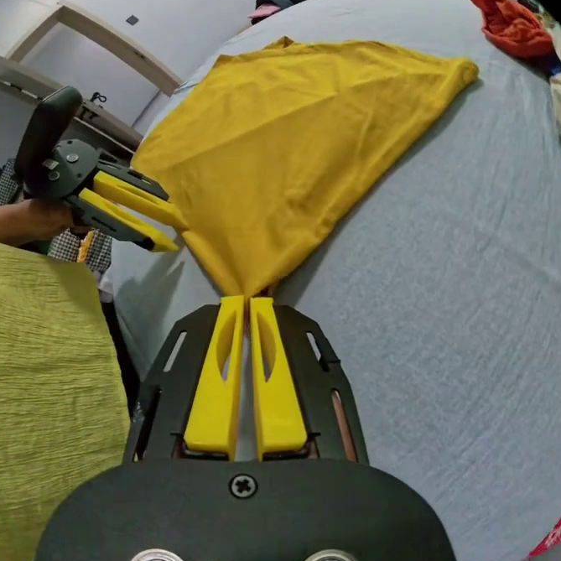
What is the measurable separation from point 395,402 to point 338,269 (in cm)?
12.8

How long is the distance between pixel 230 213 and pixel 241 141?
138 millimetres

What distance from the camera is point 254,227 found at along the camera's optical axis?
0.265m

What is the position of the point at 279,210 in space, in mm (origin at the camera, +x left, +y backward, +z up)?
(0, -251, 77)

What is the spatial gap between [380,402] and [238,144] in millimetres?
380

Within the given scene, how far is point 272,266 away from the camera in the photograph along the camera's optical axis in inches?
9.01

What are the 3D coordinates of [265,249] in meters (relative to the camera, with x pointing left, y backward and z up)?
(0.016, -0.246, 0.033)

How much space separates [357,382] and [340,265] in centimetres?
10.8

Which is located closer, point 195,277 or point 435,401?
point 435,401

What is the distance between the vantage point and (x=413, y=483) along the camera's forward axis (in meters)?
0.128

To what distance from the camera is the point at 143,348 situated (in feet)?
1.058

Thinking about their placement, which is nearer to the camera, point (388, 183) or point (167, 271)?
point (388, 183)

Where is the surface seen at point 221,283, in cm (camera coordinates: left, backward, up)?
(6.8, -26.7, -0.2)

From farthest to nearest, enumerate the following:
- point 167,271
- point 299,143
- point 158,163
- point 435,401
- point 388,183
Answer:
point 158,163 → point 167,271 → point 299,143 → point 388,183 → point 435,401

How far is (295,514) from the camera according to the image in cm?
3.5

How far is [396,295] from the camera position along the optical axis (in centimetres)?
19.0

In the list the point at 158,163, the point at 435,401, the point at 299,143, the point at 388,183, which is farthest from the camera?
the point at 158,163

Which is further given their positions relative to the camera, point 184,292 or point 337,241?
point 184,292

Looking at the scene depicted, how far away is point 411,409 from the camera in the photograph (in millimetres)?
154

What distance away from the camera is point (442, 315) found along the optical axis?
0.168 m

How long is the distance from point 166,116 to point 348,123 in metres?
0.663

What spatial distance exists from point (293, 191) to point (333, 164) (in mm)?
53

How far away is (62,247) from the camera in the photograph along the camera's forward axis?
1281mm
